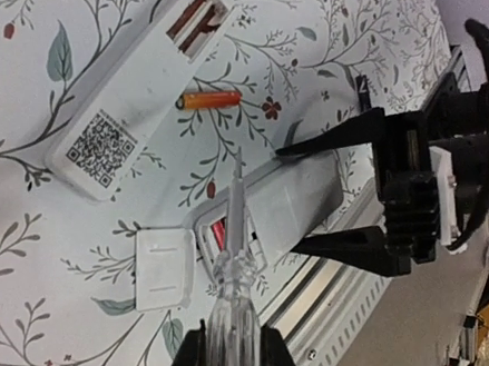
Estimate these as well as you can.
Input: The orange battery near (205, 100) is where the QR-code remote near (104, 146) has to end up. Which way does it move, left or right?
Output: right
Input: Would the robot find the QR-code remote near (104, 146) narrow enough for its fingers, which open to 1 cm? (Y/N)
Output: N
